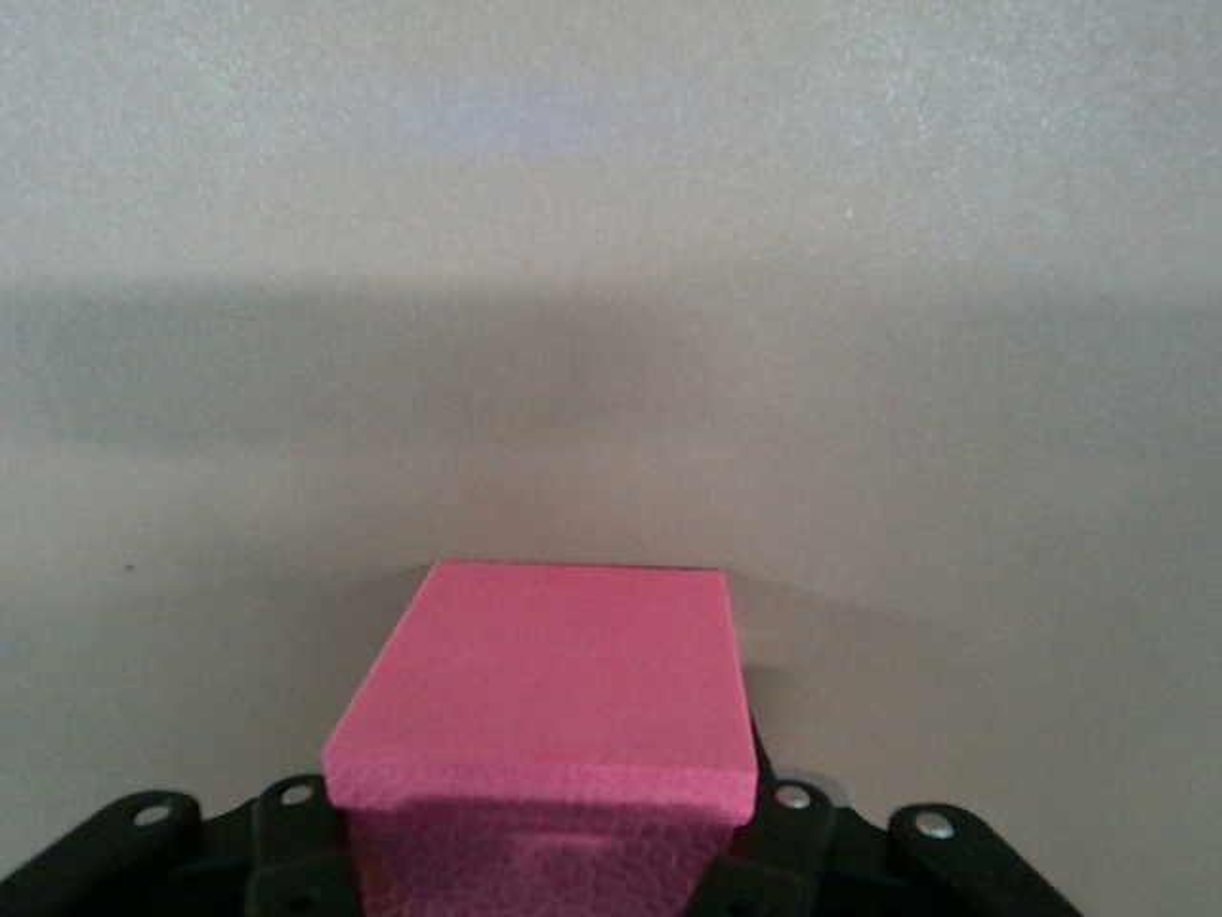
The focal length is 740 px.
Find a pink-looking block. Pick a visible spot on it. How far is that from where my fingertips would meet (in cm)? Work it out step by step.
Where the fingertips would meet: pixel (570, 746), depth ≈ 16.4 cm
Pink-looking block: pixel (541, 753), depth ≈ 10.1 cm
Forward = object depth - fingertip depth = 10.1 - 16.4 = -6.3 cm
Right of the fingertips ≈ 0.0 cm
Down from the fingertips ≈ -2.3 cm
Total distance = sqrt(forward^2 + right^2 + down^2) = sqrt((-6.3)^2 + 0.0^2 + (-2.3)^2) = 6.7 cm
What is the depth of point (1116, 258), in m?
0.130
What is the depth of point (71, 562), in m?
0.156
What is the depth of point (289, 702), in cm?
16.6
